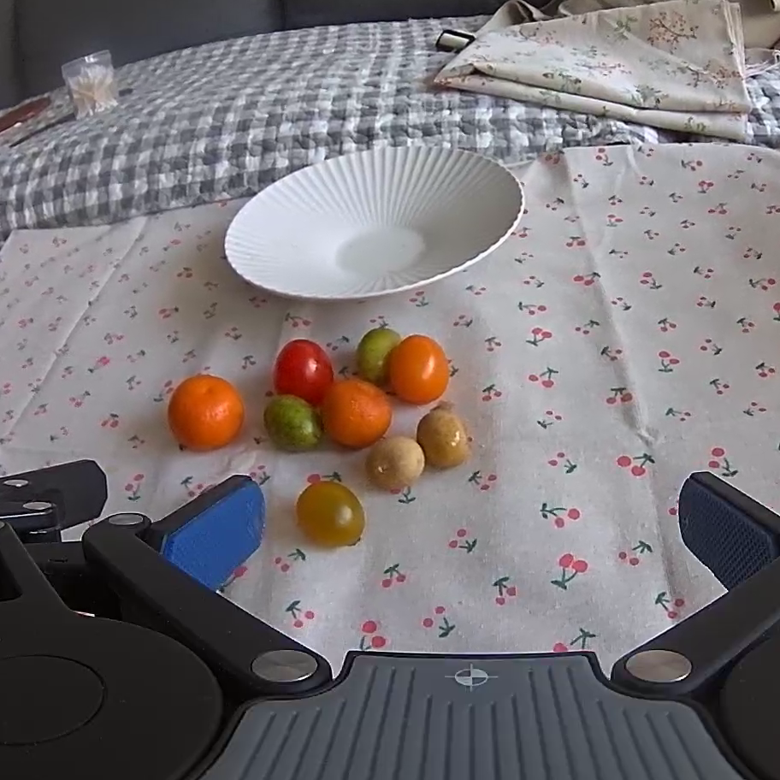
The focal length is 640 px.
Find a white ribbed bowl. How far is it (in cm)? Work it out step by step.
Position in the image: (384, 219)
Edge pixels: (225, 247), (522, 198)
Size in the image = √((522 − 225)² + (247 − 198)²) = 301 px
Physical size ≈ 21.3 cm
Distance = focal length × physical size ÷ size in the image = 640 × 21.3 ÷ 301 = 45.3 cm
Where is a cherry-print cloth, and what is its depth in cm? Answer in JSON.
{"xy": [678, 308], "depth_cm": 38.9}
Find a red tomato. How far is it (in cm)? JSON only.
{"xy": [303, 374], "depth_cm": 33.9}
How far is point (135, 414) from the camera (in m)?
0.358
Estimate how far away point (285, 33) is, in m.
0.923
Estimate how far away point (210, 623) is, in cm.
6.3
